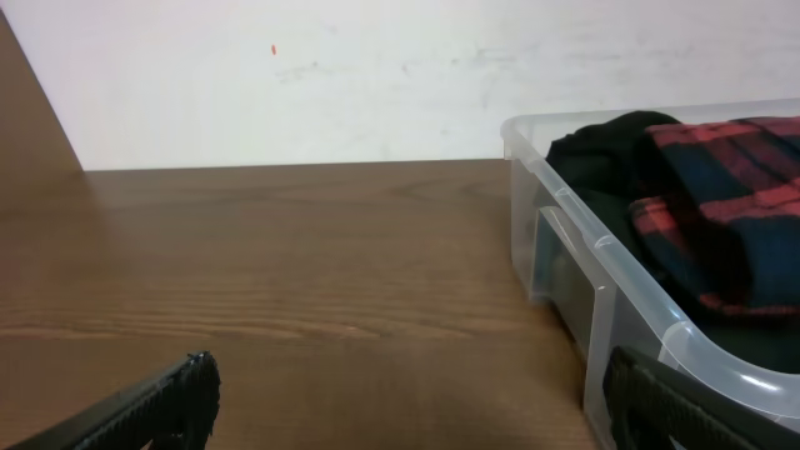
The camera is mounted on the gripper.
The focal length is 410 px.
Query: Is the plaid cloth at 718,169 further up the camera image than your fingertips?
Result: Yes.
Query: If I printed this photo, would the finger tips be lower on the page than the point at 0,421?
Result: No.
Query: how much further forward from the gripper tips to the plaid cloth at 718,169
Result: The plaid cloth at 718,169: 147 millimeters.
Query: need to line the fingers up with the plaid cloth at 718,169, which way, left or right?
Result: The answer is right.
